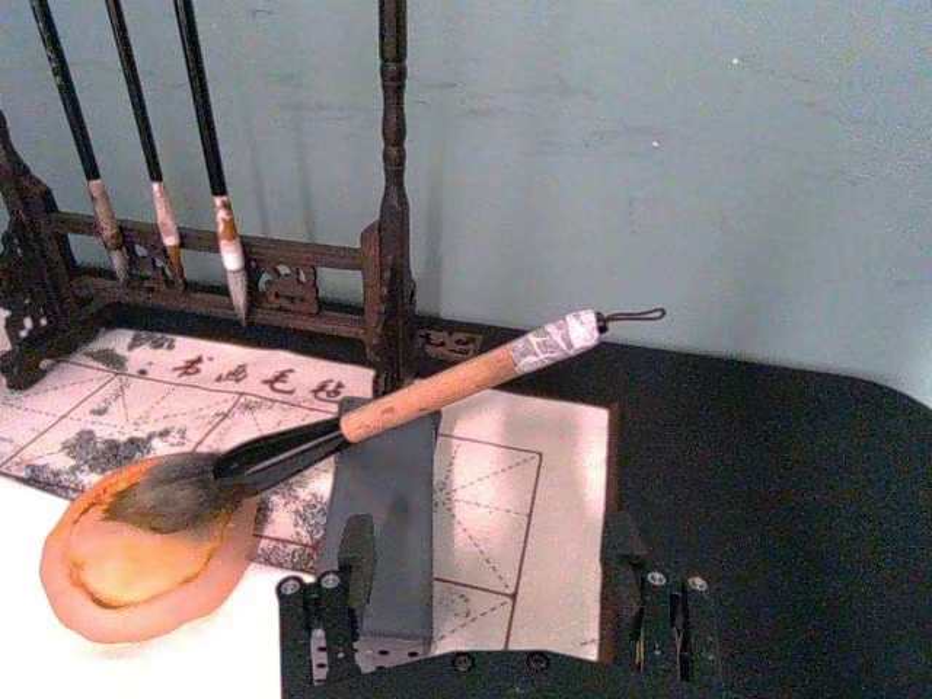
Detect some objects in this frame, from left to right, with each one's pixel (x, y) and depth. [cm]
dark wooden brush stand: [56, 303], 39.4 cm
orange stone ink dish: [107, 581], 24.9 cm
wooden handle calligraphy brush: [111, 233], 34.7 cm
wooden handle calligraphy brush: [176, 494], 26.6 cm
wooden handle calligraphy brush: [230, 248], 33.2 cm
calligraphy practice cloth: [520, 482], 32.7 cm

